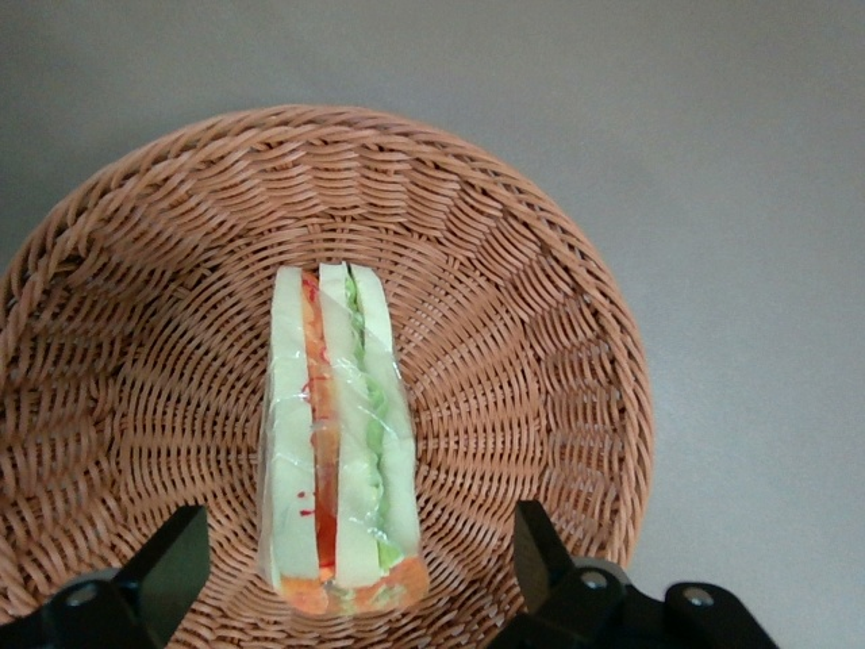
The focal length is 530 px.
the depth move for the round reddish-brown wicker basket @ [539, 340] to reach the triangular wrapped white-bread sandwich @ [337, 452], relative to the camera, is closer
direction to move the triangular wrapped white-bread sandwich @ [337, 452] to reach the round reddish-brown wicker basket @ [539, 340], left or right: right
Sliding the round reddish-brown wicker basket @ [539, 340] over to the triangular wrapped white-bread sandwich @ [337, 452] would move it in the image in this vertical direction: down.
